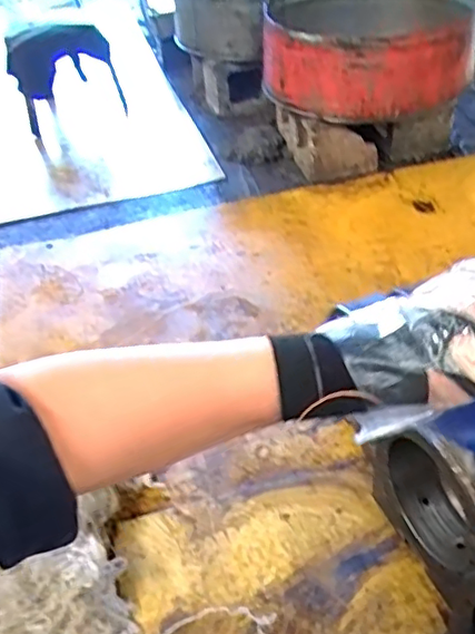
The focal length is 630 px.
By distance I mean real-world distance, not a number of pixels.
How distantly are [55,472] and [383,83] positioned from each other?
4.563 ft

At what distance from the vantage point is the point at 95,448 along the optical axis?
0.330 metres

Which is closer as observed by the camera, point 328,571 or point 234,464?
point 328,571

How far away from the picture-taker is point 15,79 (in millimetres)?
1873

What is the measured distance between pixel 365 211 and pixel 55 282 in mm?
760

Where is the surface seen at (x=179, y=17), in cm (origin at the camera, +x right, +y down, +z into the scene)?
(-17.8, -92.2, 195.0)

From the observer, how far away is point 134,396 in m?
0.338

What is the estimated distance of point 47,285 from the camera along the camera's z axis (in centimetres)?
142.1

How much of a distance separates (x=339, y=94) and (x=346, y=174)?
226 millimetres

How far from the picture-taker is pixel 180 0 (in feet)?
6.195

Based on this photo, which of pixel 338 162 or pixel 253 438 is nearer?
pixel 253 438

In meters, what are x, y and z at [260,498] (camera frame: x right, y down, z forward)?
(0.037, 0.283, 0.973)

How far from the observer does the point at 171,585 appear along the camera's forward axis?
34.69 inches

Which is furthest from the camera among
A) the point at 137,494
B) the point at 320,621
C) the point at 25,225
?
the point at 25,225

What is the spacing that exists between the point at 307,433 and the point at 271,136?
3.619 ft

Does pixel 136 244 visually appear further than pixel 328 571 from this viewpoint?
Yes

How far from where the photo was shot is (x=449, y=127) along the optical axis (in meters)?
1.719

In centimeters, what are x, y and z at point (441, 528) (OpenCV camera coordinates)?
(27.7, 28.7, 83.8)

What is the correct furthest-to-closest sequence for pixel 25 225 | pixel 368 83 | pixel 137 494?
pixel 25 225, pixel 368 83, pixel 137 494

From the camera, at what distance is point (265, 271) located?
1419mm

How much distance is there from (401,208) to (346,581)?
0.964 metres

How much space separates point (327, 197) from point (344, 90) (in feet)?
0.852

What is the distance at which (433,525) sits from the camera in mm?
852
